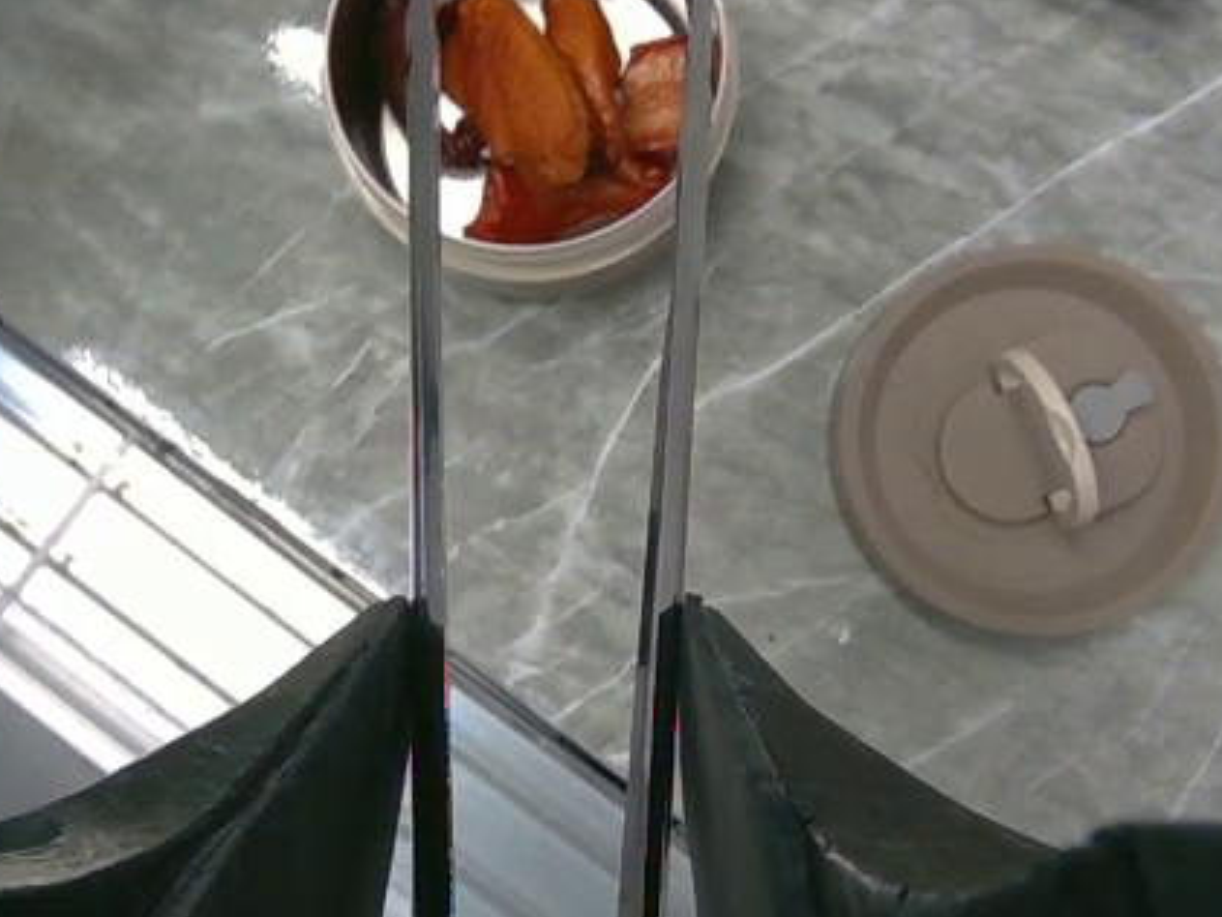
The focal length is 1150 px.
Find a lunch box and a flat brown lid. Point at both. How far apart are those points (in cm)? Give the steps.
Lunch box: at (503, 262), depth ≈ 31.7 cm
Flat brown lid: at (909, 442), depth ≈ 33.8 cm
Gap in the image plane ≈ 12.9 cm
Depth gap = 33.8 - 31.7 = 2.1 cm
Straight-line distance = √(gap in the image plane² + depth gap²) = √(12.9² + 2.1²) = 13.1 cm
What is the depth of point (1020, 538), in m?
0.34
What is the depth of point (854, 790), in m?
0.09
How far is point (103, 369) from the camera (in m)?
0.36
